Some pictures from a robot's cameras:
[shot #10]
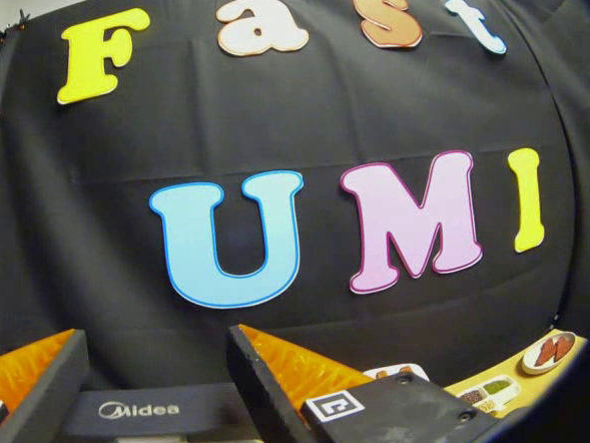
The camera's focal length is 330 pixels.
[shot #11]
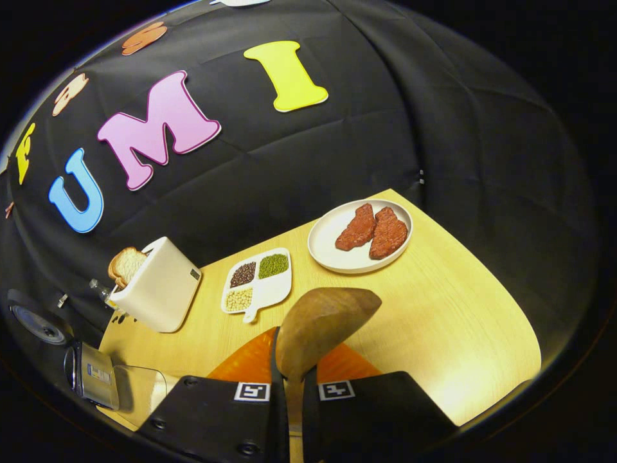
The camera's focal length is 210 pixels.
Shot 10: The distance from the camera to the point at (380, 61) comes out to 69.9cm.
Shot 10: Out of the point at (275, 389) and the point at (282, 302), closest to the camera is the point at (275, 389).
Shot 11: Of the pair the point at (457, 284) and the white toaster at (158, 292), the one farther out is the white toaster at (158, 292).
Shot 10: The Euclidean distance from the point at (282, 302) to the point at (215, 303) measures 13.6cm.
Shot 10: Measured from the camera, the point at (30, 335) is 53.3cm away.
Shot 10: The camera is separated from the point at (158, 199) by 64.0cm.
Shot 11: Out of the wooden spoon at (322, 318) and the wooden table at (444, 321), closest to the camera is the wooden spoon.
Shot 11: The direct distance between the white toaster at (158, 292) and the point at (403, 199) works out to 58.3cm.
